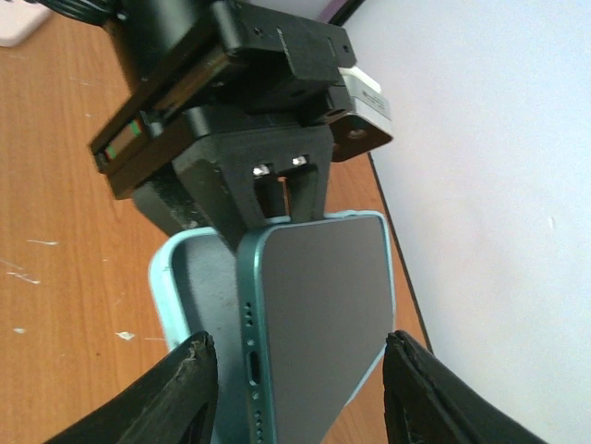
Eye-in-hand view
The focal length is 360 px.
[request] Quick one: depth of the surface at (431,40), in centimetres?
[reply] About 52.3 cm.
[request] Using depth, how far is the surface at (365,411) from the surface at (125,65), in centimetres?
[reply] Somewhere around 40.8 cm.
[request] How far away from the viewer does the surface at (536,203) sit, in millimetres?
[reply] About 415 mm from the camera.
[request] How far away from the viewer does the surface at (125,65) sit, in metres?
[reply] Maybe 0.127 m.
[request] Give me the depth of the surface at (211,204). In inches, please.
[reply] Estimated at 4.6 in.
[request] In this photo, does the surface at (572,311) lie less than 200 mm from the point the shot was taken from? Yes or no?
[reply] No.
